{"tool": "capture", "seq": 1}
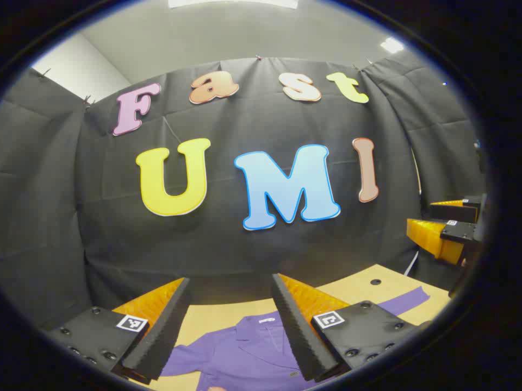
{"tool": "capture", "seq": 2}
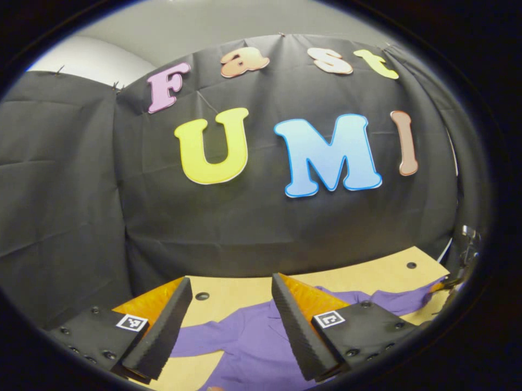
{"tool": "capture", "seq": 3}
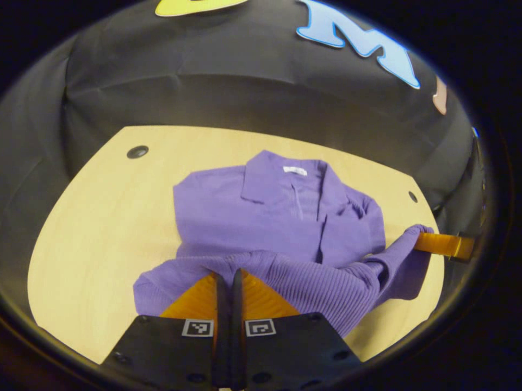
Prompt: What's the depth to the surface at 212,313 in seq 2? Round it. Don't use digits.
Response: Forty-four centimetres

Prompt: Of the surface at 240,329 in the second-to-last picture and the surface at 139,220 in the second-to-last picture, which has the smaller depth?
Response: The surface at 240,329 in the second-to-last picture

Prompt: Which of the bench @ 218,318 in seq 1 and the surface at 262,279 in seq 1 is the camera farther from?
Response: The surface at 262,279 in seq 1

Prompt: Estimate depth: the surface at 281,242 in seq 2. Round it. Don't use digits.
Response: Sixty-eight centimetres

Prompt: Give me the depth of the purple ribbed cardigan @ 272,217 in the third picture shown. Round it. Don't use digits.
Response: Twenty-eight centimetres

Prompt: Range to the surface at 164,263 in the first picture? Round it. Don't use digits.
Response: Sixty-one centimetres

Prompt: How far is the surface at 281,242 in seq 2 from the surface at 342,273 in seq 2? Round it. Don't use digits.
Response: Thirty-one centimetres

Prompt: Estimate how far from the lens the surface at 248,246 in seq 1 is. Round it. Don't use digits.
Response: Sixty-seven centimetres

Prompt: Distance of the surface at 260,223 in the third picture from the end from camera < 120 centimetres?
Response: Yes

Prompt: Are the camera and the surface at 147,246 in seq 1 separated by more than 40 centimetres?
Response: Yes

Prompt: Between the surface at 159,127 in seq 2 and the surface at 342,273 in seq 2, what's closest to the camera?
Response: The surface at 342,273 in seq 2

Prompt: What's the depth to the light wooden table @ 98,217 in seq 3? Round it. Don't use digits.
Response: Twenty-one centimetres

